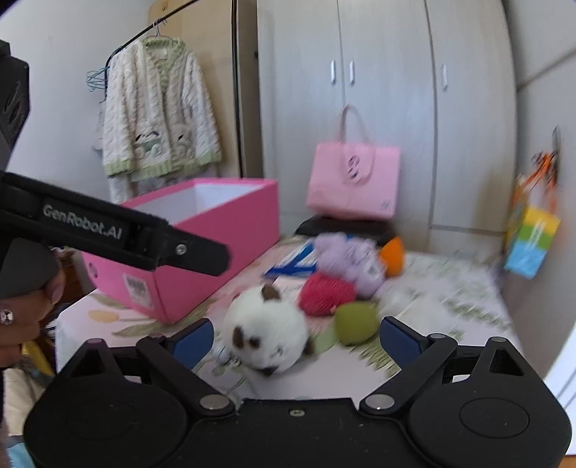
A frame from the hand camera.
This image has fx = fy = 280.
I'd like to know which is nearer the camera: point [316, 327] or point [510, 136].
A: point [316, 327] B: point [510, 136]
A

Q: distance between point [510, 136] and point [90, 142]?
A: 3281mm B: 2036mm
B

What's the depth to point [351, 197]?
A: 1515mm B: 948mm C: 593mm
B

